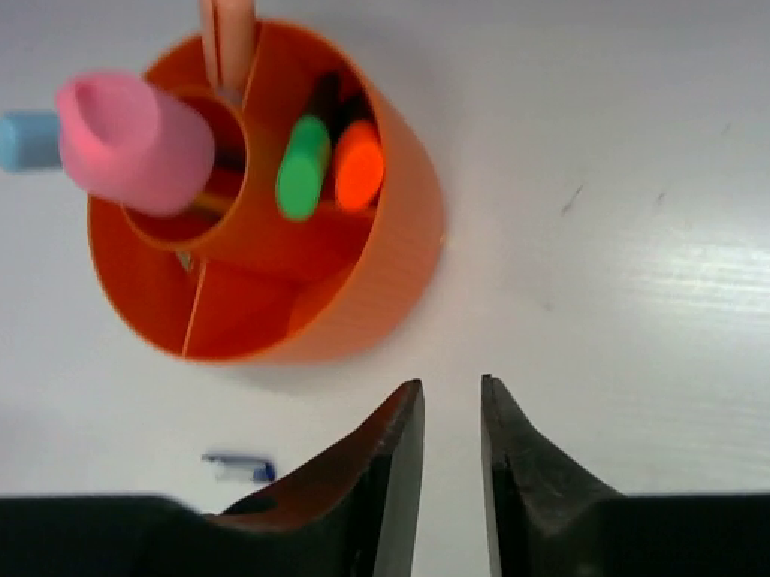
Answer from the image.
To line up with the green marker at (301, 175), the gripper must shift left.
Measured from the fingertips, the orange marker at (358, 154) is 124 mm away.
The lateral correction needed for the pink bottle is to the left.
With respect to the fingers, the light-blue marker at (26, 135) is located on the left.
